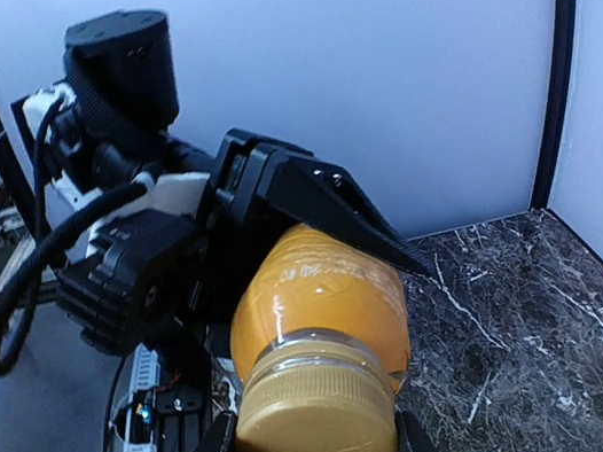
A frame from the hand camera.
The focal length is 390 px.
From the spot at (534, 400), how far is the spot at (592, 79) (centimeters)? Roughly is fine.
=> About 56 centimeters.
Estimate the distance between the camera and the spot at (511, 254). Answer in centimeters. Roughly is fine.
=> About 64 centimeters.
Say whether the spot at (335, 279) sits closer to the lens than the spot at (36, 372) does.
=> Yes.
distance camera the spot at (522, 152)
Answer in centimeters. Roughly is fine.
=> About 71 centimeters.
Let me know the depth of the spot at (279, 368). Answer in centimeters. Roughly is fine.
=> About 9 centimeters.
Does the spot at (592, 79) lie beyond 33 centimeters of the camera?
=> Yes.
